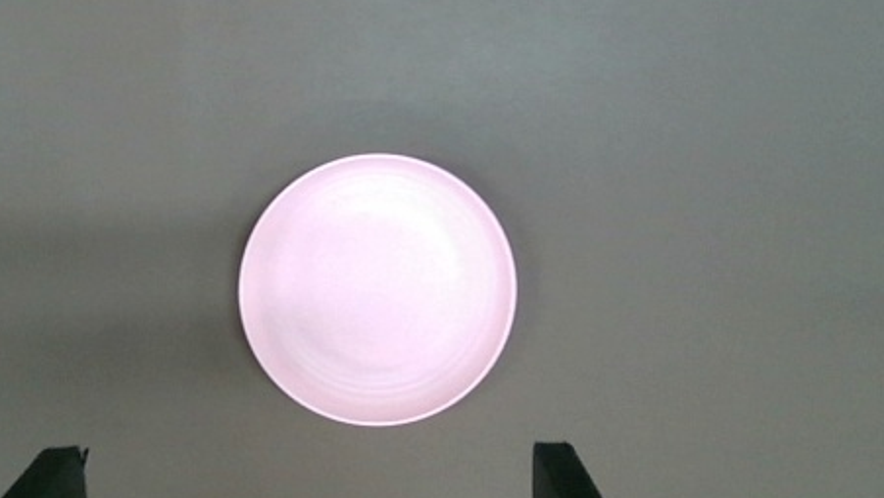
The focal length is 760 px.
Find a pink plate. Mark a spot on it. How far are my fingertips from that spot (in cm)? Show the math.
Where the fingertips would meet: at (309, 457), depth ≈ 16.4 cm
Pink plate: at (379, 267), depth ≈ 55.3 cm
Ahead = object depth - fingertip depth = 55.3 - 16.4 = 38.9 cm
Right of the fingertips ≈ 2.5 cm
Down from the fingertips ≈ 0.3 cm
Straight-line distance = sqrt(ahead^2 + right^2 + down^2) = sqrt(38.9^2 + 2.5^2 + 0.3^2) = 39.0 cm
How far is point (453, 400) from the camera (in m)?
0.544
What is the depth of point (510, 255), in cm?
53.7
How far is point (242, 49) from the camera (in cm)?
54.5
